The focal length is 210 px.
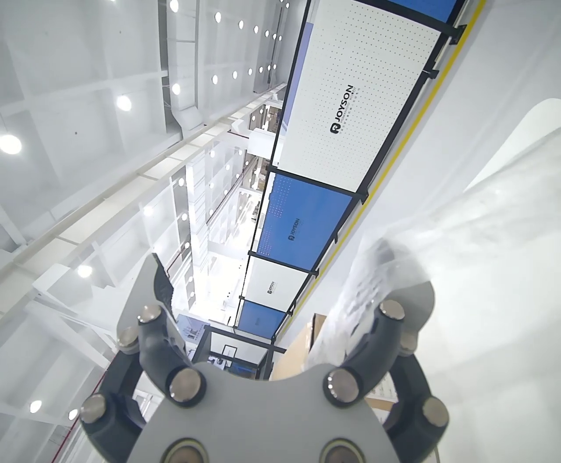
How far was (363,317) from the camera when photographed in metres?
0.08

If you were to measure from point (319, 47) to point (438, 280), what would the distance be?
196.7 cm

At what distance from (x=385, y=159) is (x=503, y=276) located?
2.06m

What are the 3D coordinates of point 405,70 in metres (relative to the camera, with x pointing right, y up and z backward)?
(1.022, 1.258, -1.535)

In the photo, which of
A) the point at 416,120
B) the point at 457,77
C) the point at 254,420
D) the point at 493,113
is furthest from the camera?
the point at 416,120

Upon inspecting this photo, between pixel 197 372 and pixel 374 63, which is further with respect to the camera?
pixel 374 63

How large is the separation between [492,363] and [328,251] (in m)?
2.49

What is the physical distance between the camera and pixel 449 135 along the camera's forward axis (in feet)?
4.09

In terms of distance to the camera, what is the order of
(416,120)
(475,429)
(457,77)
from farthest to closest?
1. (416,120)
2. (457,77)
3. (475,429)

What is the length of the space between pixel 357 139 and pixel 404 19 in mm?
896

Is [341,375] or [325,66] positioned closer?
[341,375]

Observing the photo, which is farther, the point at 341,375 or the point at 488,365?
the point at 488,365

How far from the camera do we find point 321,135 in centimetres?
188.9

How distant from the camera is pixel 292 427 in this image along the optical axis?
2.01 inches

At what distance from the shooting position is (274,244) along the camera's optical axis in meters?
2.71

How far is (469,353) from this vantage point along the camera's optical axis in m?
0.23

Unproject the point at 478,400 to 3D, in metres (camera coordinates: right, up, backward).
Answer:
(0.221, -0.179, -0.207)

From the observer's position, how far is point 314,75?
165.8 centimetres

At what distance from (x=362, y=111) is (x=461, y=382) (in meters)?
1.99

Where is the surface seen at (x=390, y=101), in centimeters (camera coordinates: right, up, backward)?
(95.8, 106.9, -166.0)

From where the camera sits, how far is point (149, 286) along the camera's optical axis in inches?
3.69

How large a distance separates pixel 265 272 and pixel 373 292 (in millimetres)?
3009

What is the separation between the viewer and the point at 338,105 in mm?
1740
